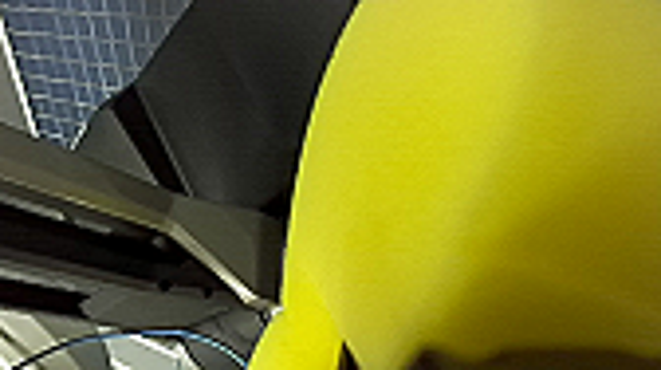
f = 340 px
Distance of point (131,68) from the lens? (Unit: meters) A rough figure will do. 0.76
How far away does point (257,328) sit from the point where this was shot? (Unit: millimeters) 291
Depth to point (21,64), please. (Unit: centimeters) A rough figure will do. 90
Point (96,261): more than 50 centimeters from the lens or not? No.
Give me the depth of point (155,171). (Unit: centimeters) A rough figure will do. 44
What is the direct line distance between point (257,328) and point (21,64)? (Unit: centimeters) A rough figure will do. 105
